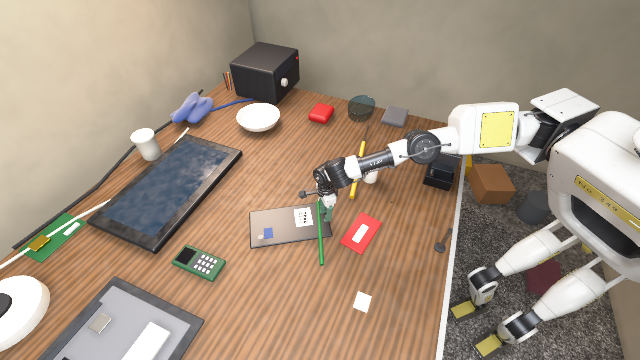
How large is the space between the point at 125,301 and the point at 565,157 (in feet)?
4.661

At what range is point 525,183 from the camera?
2411mm

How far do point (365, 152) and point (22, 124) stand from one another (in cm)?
152.3

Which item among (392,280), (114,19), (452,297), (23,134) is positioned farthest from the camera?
(452,297)

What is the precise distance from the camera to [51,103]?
1.333m

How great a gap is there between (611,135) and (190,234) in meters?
1.384

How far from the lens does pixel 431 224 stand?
1253 mm

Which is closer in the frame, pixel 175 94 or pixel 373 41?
pixel 175 94

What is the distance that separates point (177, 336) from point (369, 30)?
2.240 m

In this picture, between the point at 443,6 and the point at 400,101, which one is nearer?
the point at 443,6

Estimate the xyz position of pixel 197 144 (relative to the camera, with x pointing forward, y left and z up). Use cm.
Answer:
(152.9, 62.8, 18.2)

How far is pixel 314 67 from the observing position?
264.8cm

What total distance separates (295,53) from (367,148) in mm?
789

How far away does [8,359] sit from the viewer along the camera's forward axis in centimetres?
91.0

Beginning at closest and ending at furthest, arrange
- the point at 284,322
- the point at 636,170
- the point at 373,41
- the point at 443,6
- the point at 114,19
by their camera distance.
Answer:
the point at 636,170 → the point at 284,322 → the point at 114,19 → the point at 443,6 → the point at 373,41

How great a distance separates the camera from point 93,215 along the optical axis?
4.033ft

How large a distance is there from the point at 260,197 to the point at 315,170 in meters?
0.411

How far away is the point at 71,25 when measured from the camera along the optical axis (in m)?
1.318

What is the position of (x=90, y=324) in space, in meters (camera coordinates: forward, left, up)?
(0.956, 0.735, -0.463)

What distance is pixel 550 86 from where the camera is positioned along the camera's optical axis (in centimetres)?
204.1

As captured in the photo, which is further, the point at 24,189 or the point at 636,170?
the point at 24,189

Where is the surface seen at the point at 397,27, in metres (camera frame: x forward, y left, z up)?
(2.159, -0.561, 1.104)

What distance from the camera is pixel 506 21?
1888 millimetres
